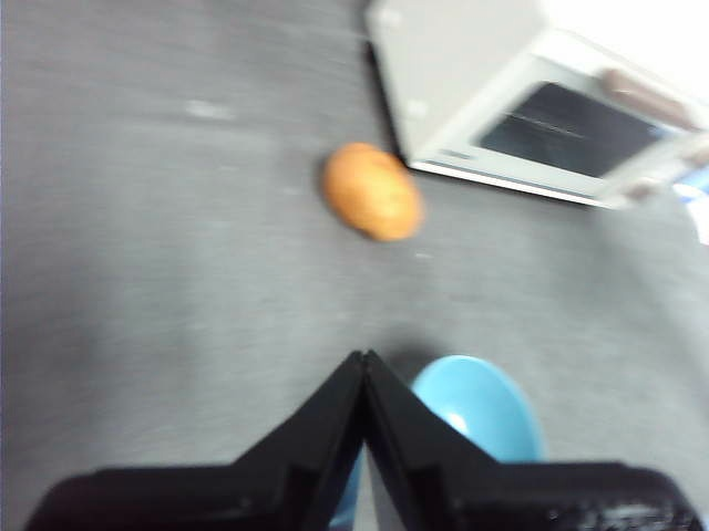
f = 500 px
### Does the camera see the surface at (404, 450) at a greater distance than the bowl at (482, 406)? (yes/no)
no

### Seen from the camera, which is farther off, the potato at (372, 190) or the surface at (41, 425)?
the potato at (372, 190)

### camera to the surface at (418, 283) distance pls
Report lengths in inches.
approximately 18.1 inches

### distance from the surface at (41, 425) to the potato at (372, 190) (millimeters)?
approximately 273 millimeters

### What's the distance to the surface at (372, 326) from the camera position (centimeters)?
approximately 40.9 centimeters

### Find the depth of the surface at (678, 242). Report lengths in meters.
approximately 0.816 meters

